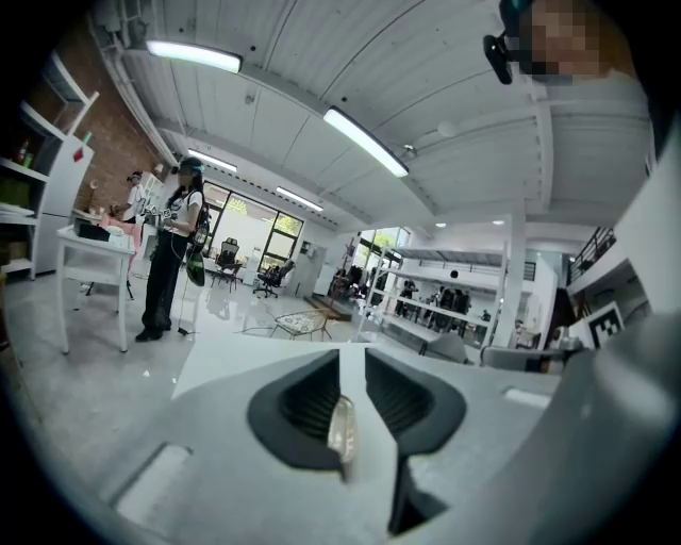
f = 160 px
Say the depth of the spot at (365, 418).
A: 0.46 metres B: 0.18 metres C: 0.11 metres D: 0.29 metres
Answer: D
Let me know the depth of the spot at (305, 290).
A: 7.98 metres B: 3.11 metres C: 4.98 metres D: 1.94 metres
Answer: C
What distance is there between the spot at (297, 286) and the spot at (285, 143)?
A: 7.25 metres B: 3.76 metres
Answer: B
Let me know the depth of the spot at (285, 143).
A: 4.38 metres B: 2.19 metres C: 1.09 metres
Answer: B
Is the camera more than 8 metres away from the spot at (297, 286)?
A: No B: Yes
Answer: A
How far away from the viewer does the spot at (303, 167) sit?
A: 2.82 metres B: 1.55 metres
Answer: A
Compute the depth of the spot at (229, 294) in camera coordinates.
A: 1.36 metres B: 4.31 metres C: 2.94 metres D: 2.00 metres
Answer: C
